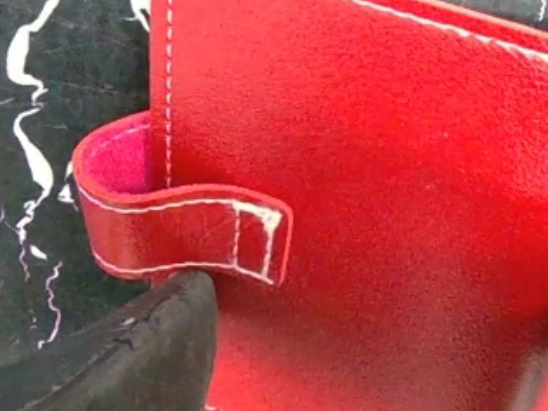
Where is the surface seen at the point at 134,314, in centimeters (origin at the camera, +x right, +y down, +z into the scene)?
(-2.0, 1.6, 11.9)

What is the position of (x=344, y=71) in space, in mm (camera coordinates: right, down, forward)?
(11, -21, 116)

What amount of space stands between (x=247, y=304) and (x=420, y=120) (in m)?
0.05

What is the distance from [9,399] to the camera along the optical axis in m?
0.09

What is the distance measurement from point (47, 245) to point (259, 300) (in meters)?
0.04

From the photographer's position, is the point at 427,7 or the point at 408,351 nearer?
the point at 427,7

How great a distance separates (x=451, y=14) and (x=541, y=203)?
0.111 ft

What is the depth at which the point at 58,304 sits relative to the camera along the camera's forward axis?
0.16 m

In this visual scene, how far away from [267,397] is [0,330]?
0.06 metres

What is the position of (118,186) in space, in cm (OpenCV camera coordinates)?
(-2.6, -0.3, 13.7)

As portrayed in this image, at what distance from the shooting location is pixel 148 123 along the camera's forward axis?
0.14 metres

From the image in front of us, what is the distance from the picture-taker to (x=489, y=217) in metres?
0.12

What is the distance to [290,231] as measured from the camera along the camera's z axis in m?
0.13

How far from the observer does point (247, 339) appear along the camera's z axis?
149mm

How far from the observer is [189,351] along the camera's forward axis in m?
0.13

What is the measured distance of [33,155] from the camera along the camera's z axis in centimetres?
14.5

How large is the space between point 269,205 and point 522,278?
0.149 feet

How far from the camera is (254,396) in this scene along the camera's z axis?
156 mm

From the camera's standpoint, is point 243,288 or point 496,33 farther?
point 243,288

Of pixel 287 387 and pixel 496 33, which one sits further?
pixel 287 387
